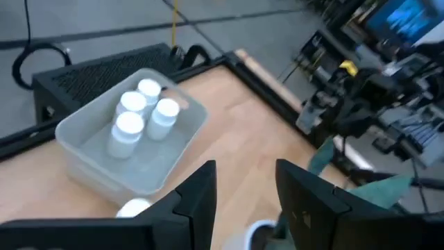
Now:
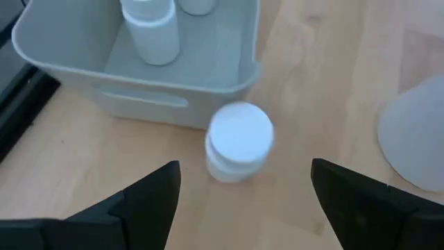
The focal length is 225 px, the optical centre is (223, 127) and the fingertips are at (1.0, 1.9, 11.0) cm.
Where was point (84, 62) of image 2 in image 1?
[74, 141]
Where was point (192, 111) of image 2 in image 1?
[118, 195]
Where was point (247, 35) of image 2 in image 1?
[172, 164]
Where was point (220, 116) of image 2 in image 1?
[130, 203]
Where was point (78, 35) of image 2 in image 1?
[81, 128]
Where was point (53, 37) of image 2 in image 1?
[72, 128]
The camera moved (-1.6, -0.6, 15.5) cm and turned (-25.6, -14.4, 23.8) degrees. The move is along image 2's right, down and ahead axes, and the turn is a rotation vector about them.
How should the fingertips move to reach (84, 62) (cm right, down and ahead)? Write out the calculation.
In image 1: (74, 141)
Lens distortion: small
Without the rotation = (74, 141) rotated by (25.6, 14.4, -23.8) degrees = (139, 88)
Shift in x = 139 - 84 = 55 px
Pixels from centre = 139 - 223 = -84 px
Depth = (focal length * move right - pixels from centre * move ahead) / shift = (225 * (-1.6) - (-84) * 15.5) / 55 = (-360 - (-1302)) / 55 = 942 / 55 = 17.1 cm
Right of the camera = (x - centre x) * depth / focal length = (84 - 223) * 17.1 / 225 = -10.6 cm
Down from the camera = (y - centre y) * depth / focal length = (62 - 127) * 17.1 / 225 = -4.9 cm
Offset = (right, down, depth) - fingertips = (-10.6, -4.9, 17.1) - (1.0, 1.9, 11.0) = (-11.6, -6.8, 6.1) cm
Between the fingers? no
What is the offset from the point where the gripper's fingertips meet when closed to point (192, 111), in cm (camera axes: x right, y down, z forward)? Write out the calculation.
In image 1: (118, 195)
Lens distortion: small
Without the rotation = (118, 195) rotated by (25.6, 14.4, -23.8) degrees = (196, 115)
Shift in x = 196 - 192 = 4 px, too small to triangulate
Estimated depth: about 15.2 cm
Right of the camera = (x - centre x) * depth / focal length = (192 - 223) * 15.2 / 225 = -2.1 cm
Down from the camera = (y - centre y) * depth / focal length = (111 - 127) * 15.2 / 225 = -1.1 cm
Offset = (right, down, depth) - fingertips = (-2.1, -1.1, 15.2) - (1.0, 1.9, 11.0) = (-3.1, -3.0, 4.2) cm
Between the fingers? no
